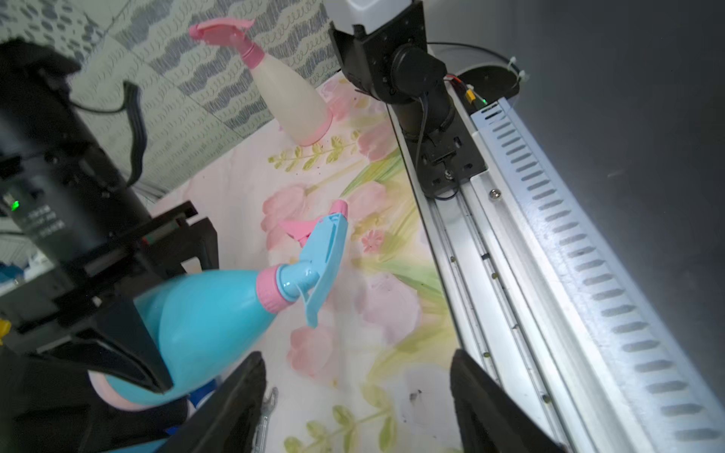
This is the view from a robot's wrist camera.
Query: lateral delta fingertips to the light blue bottle located at (207,313)
Reply in plain English.
Result: The left/right displacement of the light blue bottle located at (207,313) relative to the tool tip is 10.7 cm left.
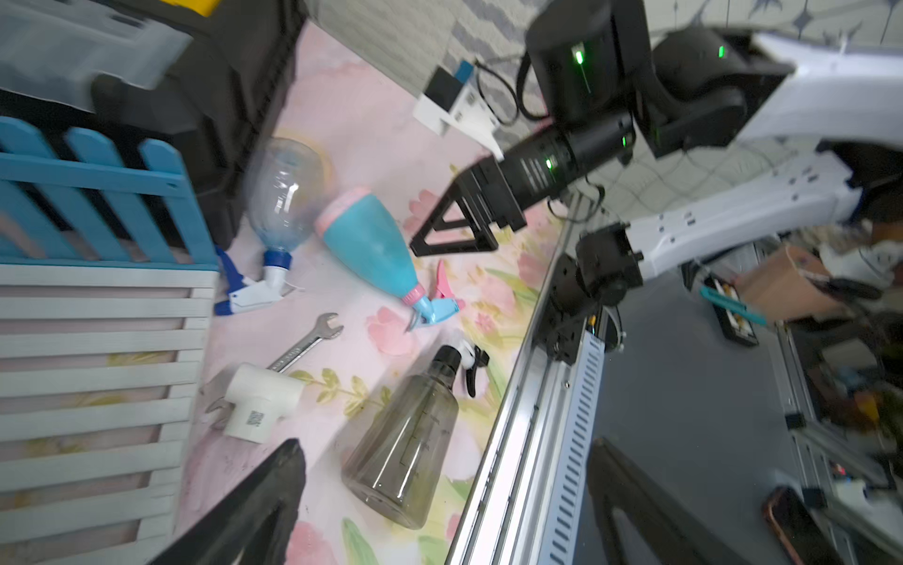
Query: lateral delta fingertips to the grey bottle located at (390,472)
Reply in plain English.
Result: The left/right displacement of the grey bottle located at (390,472) relative to the tool tip is 4.7 cm left.
